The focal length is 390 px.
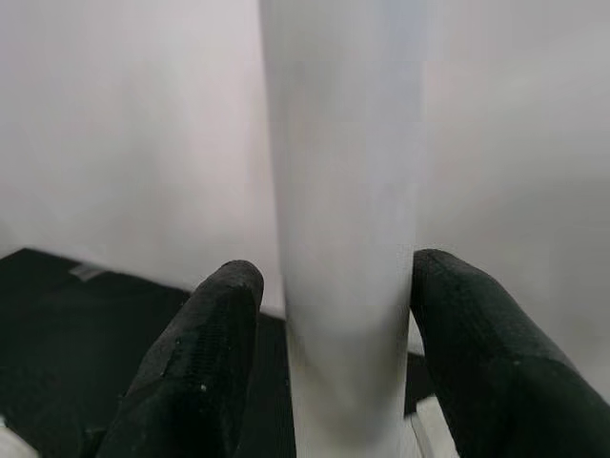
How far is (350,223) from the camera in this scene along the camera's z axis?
2.97 inches

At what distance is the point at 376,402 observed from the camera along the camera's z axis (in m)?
0.089

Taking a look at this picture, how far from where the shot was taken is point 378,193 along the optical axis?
0.075m

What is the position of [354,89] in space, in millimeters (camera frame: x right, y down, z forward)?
(8, -25, 68)

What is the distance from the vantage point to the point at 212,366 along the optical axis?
0.062 metres

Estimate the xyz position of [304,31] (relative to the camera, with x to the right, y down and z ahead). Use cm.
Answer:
(-0.1, -3.5, 6.7)

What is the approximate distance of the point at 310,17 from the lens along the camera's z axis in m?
0.066

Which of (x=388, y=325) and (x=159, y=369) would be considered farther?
(x=388, y=325)

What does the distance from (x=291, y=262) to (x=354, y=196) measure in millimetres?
21

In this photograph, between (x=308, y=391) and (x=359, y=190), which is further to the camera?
(x=308, y=391)

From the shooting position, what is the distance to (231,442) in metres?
0.065

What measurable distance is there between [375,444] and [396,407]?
0.010 metres

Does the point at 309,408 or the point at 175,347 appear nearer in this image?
the point at 175,347

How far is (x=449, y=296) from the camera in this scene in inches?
2.92

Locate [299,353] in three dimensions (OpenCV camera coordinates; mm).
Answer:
(-2, 29, 91)

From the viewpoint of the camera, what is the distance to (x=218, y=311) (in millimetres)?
73

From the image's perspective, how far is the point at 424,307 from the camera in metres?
0.082

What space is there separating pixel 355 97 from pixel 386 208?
2.2 centimetres

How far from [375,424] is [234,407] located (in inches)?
1.58

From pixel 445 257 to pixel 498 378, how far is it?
0.033m

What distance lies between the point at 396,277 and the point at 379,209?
0.052 feet
